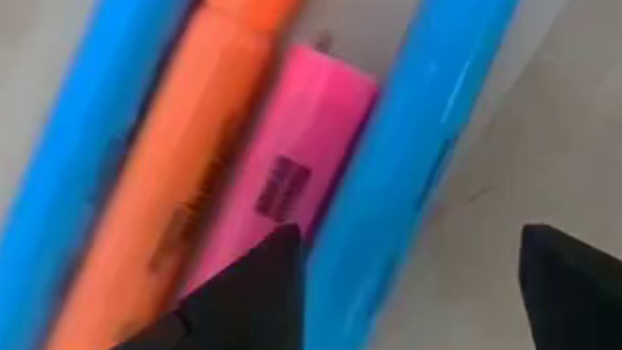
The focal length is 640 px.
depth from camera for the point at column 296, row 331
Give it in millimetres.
~96 millimetres
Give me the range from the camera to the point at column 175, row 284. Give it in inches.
~5.0 inches
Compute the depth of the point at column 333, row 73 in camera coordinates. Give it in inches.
~4.4 inches
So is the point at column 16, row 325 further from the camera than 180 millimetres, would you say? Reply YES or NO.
NO
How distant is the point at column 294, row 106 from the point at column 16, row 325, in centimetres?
~6.7 centimetres
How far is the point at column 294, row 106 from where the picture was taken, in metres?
~0.114 metres
